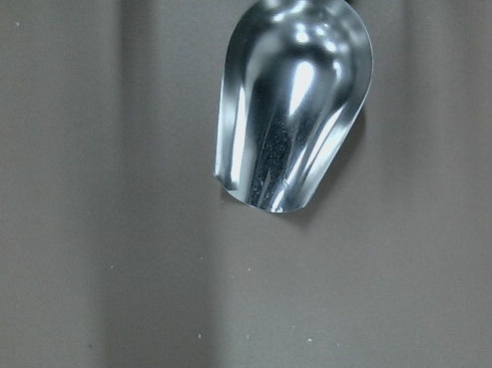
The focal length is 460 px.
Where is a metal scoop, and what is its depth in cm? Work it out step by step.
Location: (298, 66)
Opposite edges: (222, 92), (358, 111)
Apparent span = √((358 - 222)² + (111 - 92)²) = 137 px
Physical span ≈ 9.3 cm
Depth = focal length · physical span / apparent span = 460 · 9.3 / 137 = 31.2 cm
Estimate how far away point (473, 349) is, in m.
0.343
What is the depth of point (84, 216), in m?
0.336
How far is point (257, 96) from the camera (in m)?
0.313
